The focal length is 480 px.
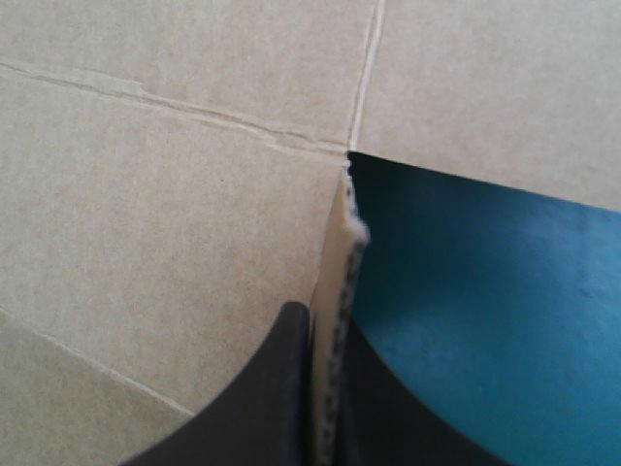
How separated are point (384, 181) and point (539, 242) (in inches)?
2.51

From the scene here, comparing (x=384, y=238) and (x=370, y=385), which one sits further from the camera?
(x=384, y=238)

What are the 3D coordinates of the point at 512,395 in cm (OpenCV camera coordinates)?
(8.0, 7.3, 19.1)

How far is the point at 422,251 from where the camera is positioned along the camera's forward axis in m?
0.20

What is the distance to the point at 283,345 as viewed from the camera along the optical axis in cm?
9.5

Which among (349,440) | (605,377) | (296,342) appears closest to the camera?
(349,440)

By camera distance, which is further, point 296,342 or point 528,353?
point 528,353

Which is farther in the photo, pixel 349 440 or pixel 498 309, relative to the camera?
pixel 498 309

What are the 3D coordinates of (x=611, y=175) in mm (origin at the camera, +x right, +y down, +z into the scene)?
(108, -13, 174)

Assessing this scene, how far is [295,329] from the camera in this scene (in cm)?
10.1

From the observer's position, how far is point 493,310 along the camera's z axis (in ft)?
0.63

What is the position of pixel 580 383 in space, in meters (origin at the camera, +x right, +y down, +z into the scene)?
(0.103, 0.066, 0.183)

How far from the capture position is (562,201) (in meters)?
0.18

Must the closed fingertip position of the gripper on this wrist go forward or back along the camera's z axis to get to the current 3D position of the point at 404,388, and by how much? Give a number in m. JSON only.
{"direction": "back", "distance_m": 0.041}

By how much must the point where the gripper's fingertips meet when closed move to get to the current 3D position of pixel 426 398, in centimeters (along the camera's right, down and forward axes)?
(4.8, 4.7, 8.0)

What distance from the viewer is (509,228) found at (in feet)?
0.62

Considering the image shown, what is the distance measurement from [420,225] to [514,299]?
1.80 inches

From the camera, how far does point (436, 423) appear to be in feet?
0.23

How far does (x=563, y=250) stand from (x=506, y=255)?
0.066 ft

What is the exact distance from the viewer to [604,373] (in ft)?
0.59

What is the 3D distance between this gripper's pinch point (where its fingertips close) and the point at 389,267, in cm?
8.9

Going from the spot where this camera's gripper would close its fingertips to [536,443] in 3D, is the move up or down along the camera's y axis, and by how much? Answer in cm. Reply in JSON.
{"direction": "down", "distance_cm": 5.9}

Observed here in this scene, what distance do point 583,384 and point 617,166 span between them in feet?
0.27

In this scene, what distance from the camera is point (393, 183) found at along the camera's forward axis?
20.2cm

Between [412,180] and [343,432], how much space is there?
5.63 inches

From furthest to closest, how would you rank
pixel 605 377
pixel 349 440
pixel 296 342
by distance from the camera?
pixel 605 377
pixel 296 342
pixel 349 440
